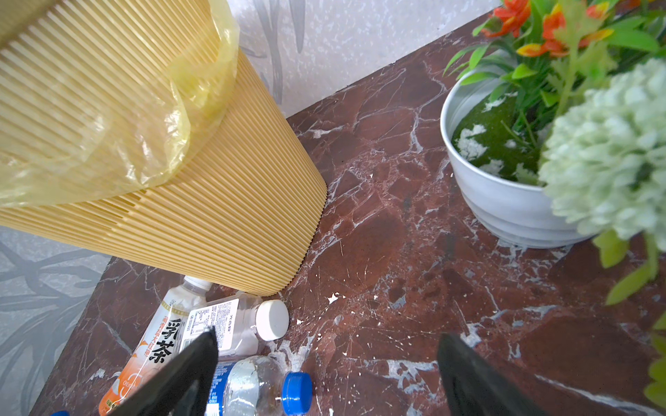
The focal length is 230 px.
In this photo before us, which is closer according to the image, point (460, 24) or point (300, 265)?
point (300, 265)

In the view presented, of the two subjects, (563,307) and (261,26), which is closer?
(563,307)

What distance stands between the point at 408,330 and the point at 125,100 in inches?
10.78

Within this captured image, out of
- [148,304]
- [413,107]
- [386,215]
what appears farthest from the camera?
[148,304]

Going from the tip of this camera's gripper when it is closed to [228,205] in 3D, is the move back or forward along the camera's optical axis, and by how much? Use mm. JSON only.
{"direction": "forward", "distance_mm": 118}

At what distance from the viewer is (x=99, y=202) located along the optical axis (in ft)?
0.490

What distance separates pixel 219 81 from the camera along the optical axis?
0.597 feet

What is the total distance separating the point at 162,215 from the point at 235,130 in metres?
0.086

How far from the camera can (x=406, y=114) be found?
1.184 ft

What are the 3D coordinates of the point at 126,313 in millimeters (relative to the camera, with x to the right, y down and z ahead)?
(-405, 200, 480)

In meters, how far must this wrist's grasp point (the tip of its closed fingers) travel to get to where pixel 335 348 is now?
0.177

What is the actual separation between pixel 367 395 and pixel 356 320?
6.0 cm

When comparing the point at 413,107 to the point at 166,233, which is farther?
the point at 413,107

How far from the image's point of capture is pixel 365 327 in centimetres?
24.2

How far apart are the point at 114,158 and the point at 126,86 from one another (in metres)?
0.041

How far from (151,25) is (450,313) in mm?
306

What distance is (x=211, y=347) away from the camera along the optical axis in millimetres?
88

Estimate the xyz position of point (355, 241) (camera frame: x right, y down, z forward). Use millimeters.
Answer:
(40, 38, 297)

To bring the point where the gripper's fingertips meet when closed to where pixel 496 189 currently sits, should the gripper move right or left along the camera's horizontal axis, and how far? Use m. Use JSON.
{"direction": "right", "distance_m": 0.105}

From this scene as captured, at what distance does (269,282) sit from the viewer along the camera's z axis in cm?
29.0

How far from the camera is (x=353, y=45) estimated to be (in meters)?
0.443

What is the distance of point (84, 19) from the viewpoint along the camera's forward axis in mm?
124

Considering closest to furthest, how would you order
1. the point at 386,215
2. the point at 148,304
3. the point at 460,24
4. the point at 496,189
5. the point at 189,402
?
the point at 189,402 < the point at 496,189 < the point at 386,215 < the point at 460,24 < the point at 148,304

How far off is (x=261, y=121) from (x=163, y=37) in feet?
0.300

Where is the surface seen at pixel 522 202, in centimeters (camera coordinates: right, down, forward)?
(11.5, -0.4, 13.6)

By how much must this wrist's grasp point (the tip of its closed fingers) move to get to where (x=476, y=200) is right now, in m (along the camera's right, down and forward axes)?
(0.113, -0.057, 0.078)

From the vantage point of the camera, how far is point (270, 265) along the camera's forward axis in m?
0.276
